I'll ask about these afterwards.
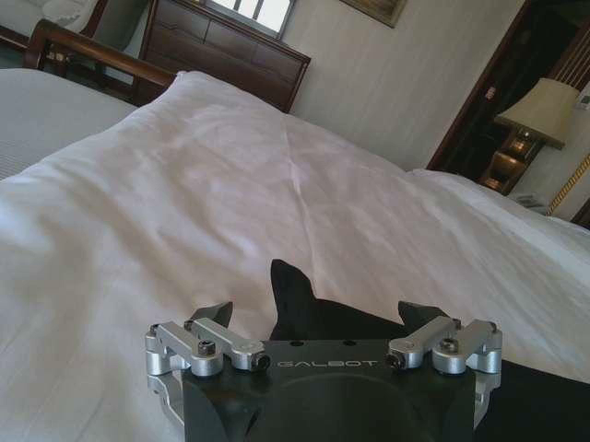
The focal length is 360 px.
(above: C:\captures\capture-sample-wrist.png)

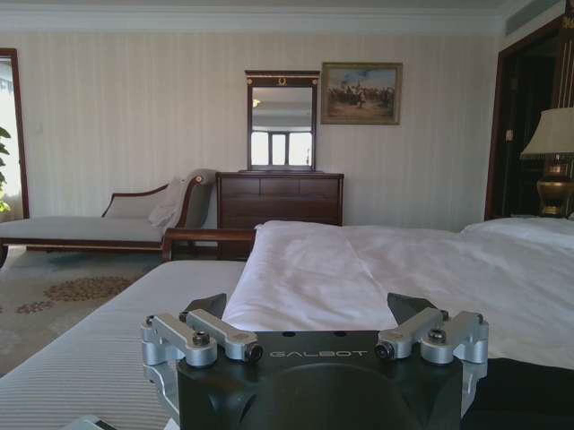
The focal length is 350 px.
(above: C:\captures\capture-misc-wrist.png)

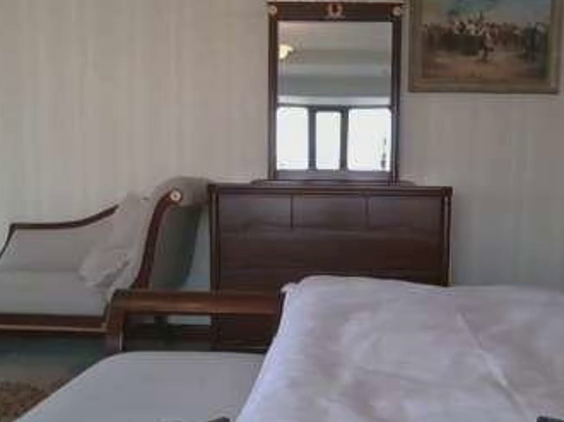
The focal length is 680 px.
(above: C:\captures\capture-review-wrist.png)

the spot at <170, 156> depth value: 3800 mm
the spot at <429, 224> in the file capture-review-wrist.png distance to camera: 3177 mm
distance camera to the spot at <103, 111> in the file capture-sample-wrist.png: 1080 mm
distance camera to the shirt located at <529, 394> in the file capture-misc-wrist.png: 392 mm
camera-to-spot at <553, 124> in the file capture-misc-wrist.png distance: 2280 mm
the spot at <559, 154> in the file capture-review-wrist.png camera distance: 3562 mm
